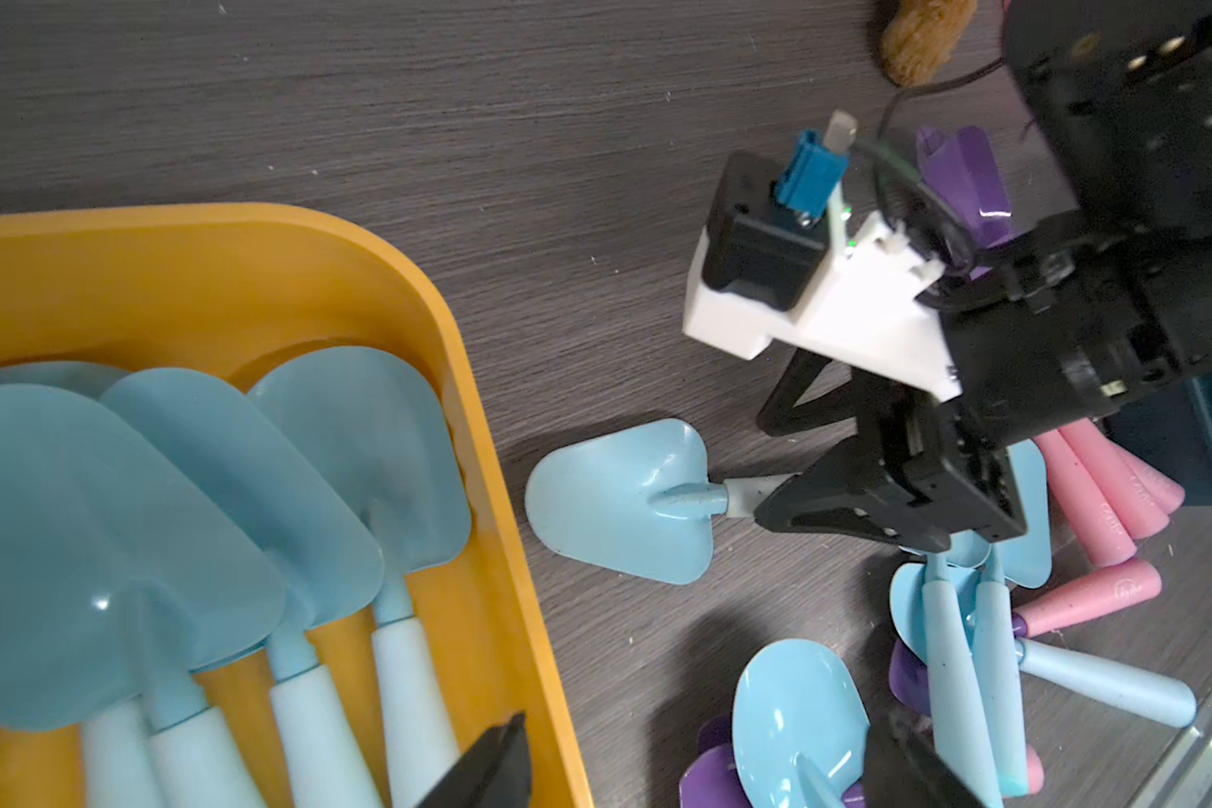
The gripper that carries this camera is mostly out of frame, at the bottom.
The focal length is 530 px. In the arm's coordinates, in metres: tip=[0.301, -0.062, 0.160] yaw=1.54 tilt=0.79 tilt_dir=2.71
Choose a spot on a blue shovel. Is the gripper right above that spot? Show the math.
Blue shovel: at (796, 713)
Going straight down, the gripper lands at: (564, 665)
Gap right in the image ≈ 0.101 m
Gap up in the image ≈ -0.022 m
Image right, in the arm's axes = (cos(yaw), sin(yaw)) = (cos(1.54), sin(1.54)) = (0.031, 1.000)
Image up, in the arm's axes = (-sin(yaw), cos(yaw)) = (-1.000, 0.031)
Move = gap right * image right + gap up * image up = 0.101 * (0.031, 1.000) + (-0.022) * (-1.000, 0.031) = (0.025, 0.100) m
Goal = tip + move = (0.301, -0.062) + (0.025, 0.100) = (0.326, 0.038) m
Distance to move = sqrt(0.025^2 + 0.100^2) = 0.103 m
Lined up (within 0.02 m)? 0.103 >= 0.02, so no
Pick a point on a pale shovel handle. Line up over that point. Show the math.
Pale shovel handle: at (423, 753)
Going straight down, the gripper lands at: (564, 665)
Gap right in the image ≈ -0.050 m
Gap up in the image ≈ -0.020 m
Image right, in the arm's axes = (cos(yaw), sin(yaw)) = (cos(1.54), sin(1.54)) = (0.031, 1.000)
Image up, in the arm's axes = (-sin(yaw), cos(yaw)) = (-1.000, 0.031)
Move = gap right * image right + gap up * image up = -0.050 * (0.031, 1.000) + (-0.020) * (-1.000, 0.031) = (0.018, -0.051) m
Goal = tip + move = (0.301, -0.062) + (0.018, -0.051) = (0.319, -0.113) m
Distance to move = sqrt(0.018^2 + (-0.051)^2) = 0.054 m
Already lined up (within 0.02 m)? 0.054 >= 0.02, so no
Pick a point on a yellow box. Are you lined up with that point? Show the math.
Yellow box: at (212, 288)
Going straight down, the gripper lands at: (564, 665)
Gap right in the image ≈ -0.124 m
Gap up in the image ≈ 0.115 m
Image right, in the arm's axes = (cos(yaw), sin(yaw)) = (cos(1.54), sin(1.54)) = (0.031, 1.000)
Image up, in the arm's axes = (-sin(yaw), cos(yaw)) = (-1.000, 0.031)
Move = gap right * image right + gap up * image up = -0.124 * (0.031, 1.000) + 0.115 * (-1.000, 0.031) = (-0.119, -0.120) m
Goal = tip + move = (0.301, -0.062) + (-0.119, -0.120) = (0.182, -0.182) m
Distance to move = sqrt((-0.119)^2 + (-0.120)^2) = 0.169 m
Lined up (within 0.02 m)? 0.169 >= 0.02, so no
